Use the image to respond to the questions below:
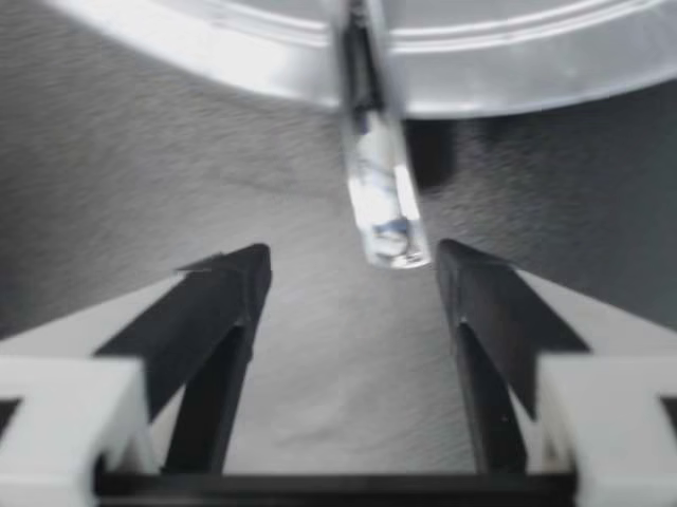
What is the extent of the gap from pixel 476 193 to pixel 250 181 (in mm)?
57

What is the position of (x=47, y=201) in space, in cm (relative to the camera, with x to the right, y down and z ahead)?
(-8.3, -1.8, 19.3)

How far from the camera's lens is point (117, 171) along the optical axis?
0.593ft

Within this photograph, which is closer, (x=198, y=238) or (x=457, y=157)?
(x=457, y=157)

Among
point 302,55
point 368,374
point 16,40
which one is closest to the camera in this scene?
point 302,55

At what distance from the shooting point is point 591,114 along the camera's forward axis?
141mm

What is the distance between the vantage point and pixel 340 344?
199mm

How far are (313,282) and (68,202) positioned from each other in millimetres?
74

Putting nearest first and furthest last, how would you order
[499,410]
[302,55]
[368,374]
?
[499,410] < [302,55] < [368,374]

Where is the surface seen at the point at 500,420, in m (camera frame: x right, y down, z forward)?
(0.025, 0.024, 0.103)

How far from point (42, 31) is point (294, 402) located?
129mm

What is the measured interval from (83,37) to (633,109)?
4.88 inches

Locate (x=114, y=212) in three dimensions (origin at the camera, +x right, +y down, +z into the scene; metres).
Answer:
(-0.062, -0.014, 0.190)

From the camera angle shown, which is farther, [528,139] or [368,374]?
[368,374]

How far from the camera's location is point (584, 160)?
0.148m

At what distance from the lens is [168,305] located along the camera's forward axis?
8.5 cm

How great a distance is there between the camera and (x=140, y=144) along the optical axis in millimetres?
173

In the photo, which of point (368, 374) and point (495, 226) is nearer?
point (495, 226)

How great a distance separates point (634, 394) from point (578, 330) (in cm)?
1.4

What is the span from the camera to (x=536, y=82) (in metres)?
0.128

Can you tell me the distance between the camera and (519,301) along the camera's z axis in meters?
0.084

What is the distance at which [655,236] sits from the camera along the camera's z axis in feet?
0.512
